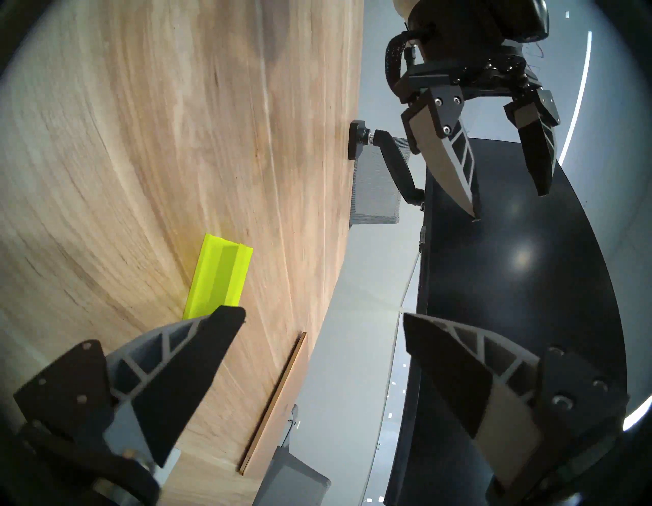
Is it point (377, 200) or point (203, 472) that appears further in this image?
point (377, 200)

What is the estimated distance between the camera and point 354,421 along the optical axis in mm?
2053

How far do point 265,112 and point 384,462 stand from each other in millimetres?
2575

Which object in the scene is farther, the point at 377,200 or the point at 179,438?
the point at 377,200

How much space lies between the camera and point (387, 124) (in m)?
1.78

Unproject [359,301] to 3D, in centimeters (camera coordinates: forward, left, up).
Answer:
(297.3, -45.6, -65.2)

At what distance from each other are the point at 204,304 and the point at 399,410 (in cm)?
255.4

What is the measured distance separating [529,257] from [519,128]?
294mm

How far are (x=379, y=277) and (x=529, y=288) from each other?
2434 millimetres

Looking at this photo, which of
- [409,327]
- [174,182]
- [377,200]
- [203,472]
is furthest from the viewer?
[377,200]

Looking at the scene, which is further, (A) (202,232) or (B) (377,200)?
(B) (377,200)

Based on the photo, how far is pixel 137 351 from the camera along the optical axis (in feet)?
0.22

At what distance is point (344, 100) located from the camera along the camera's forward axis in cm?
52.2

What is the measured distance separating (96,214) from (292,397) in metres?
0.59

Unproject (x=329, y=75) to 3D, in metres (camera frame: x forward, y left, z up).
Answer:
(0.397, -0.012, 0.292)

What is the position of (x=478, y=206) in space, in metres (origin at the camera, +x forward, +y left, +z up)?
(0.163, -0.109, 0.028)

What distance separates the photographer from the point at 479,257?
404 mm

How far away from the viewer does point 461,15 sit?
5.26 inches

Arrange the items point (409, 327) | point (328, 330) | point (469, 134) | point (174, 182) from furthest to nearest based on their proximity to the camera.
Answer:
point (328, 330)
point (469, 134)
point (174, 182)
point (409, 327)

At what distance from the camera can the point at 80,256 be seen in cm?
10.7

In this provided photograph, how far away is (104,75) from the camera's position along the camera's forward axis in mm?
94

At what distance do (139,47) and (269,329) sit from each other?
0.36 meters

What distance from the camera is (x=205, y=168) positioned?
0.609ft
